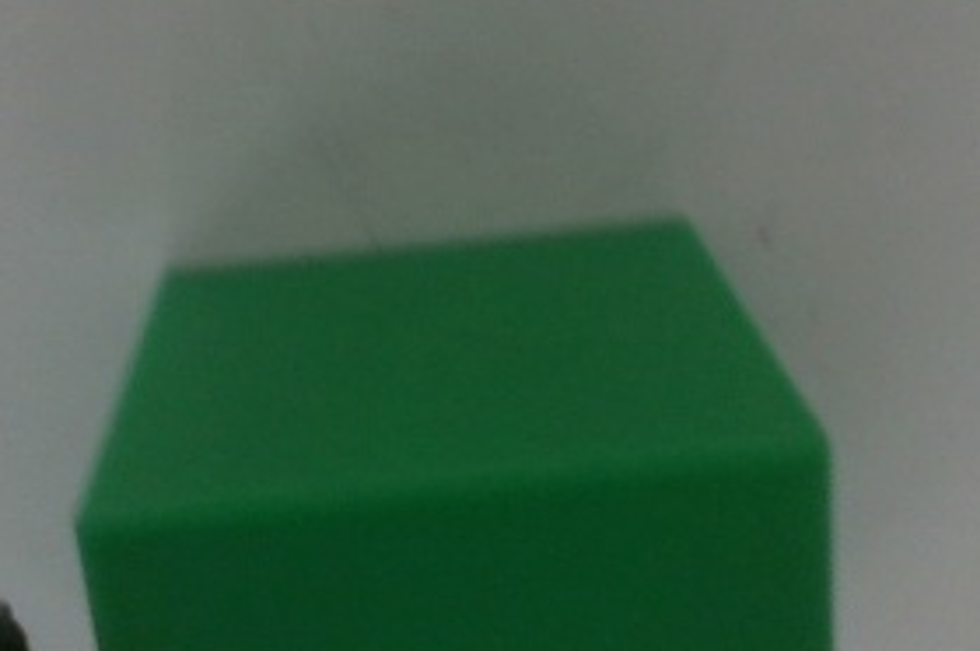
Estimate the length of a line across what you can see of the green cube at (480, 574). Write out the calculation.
Real size: about 5.0 cm
Edges: (85, 574), (831, 574)
Size in pixels = 831 - 85 = 746 px
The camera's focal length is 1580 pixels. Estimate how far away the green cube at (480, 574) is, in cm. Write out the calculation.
Distance = focal length * real size / size in pixels = 1580 * 5.0 / 746 = 10.6 cm
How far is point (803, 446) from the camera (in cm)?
10.5
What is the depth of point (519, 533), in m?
0.10
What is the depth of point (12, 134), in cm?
14.4
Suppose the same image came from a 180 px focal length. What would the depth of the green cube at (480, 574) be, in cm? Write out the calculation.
Distance = focal length * real size / size in pixels = 180 * 5.0 / 746 = 1.2 cm
